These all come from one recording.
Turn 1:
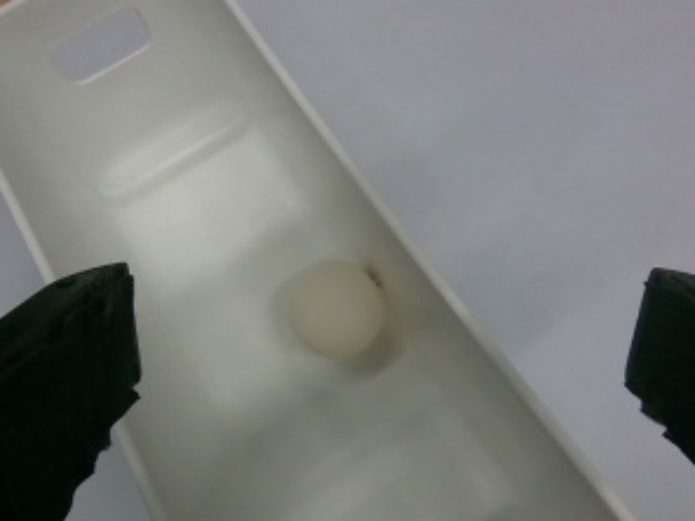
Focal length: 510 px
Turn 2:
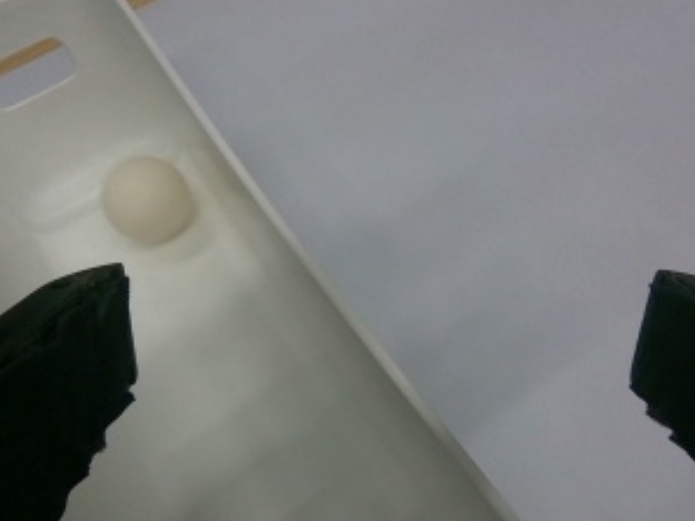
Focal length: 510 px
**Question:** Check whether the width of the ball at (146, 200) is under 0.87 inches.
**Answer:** no

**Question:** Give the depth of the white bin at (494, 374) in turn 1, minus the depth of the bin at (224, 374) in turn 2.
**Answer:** -3.5 inches

